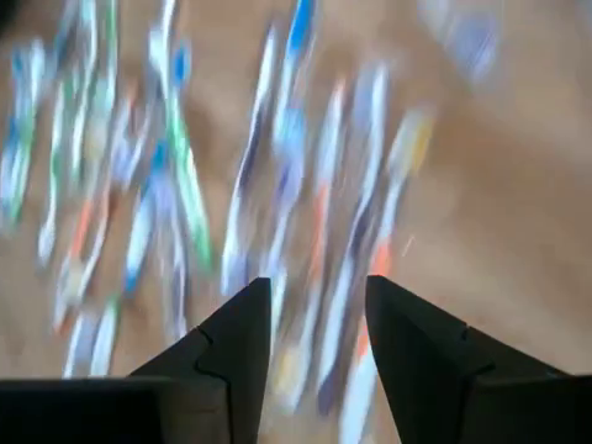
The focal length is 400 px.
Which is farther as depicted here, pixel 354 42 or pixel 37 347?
pixel 37 347

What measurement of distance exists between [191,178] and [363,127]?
0.124 meters

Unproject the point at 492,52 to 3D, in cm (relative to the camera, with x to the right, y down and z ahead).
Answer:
(9.3, -8.1, 19.0)

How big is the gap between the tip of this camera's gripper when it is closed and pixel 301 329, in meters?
0.115

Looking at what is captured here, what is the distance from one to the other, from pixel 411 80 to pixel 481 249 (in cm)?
9.4

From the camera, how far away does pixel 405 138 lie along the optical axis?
0.206m

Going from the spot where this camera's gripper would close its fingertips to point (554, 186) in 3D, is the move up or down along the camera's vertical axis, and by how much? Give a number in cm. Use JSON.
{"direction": "up", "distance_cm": 3.3}

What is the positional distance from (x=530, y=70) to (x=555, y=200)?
61 millimetres

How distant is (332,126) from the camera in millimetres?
229

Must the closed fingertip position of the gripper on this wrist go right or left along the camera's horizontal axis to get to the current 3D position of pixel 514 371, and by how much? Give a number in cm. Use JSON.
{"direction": "right", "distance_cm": 2.4}

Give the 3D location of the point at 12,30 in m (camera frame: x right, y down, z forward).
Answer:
(-0.345, -0.234, 0.472)

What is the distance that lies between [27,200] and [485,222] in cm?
41.4

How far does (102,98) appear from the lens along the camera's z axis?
35.1 cm

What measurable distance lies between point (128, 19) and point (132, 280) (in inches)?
9.31

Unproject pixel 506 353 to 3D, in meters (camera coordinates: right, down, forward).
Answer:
(0.034, 0.021, 0.065)

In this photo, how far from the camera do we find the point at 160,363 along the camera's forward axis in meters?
0.061

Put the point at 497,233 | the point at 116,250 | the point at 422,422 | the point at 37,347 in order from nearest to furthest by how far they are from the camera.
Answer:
the point at 422,422 → the point at 497,233 → the point at 116,250 → the point at 37,347

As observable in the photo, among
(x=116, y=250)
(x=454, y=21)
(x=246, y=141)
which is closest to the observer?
(x=454, y=21)

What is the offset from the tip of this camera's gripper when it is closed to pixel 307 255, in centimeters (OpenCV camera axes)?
(-0.2, 0.0, 11.3)

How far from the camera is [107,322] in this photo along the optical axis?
298 mm

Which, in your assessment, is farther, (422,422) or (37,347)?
(37,347)

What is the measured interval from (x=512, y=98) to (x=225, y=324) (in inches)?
6.82

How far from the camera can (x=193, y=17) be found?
1.013 ft

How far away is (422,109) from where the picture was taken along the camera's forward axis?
20.4 centimetres

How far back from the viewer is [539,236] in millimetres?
168

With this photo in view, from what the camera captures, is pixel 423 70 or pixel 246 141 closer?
pixel 423 70

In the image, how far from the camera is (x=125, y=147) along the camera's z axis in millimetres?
322
